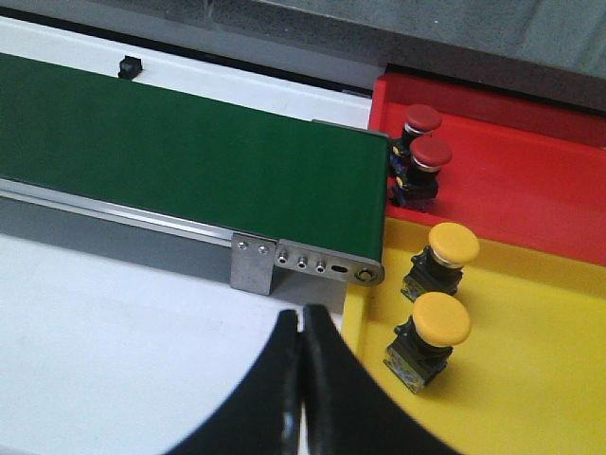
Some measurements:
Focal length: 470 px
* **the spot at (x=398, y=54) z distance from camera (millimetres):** 550
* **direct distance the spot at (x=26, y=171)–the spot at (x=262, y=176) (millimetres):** 177
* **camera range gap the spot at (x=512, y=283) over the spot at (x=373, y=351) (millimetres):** 60
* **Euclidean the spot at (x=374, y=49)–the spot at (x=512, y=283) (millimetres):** 305
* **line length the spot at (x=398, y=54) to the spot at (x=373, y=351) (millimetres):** 353
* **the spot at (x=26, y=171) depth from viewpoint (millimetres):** 352
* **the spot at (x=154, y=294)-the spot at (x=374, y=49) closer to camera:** spot at (x=154, y=294)
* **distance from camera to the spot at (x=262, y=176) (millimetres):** 380
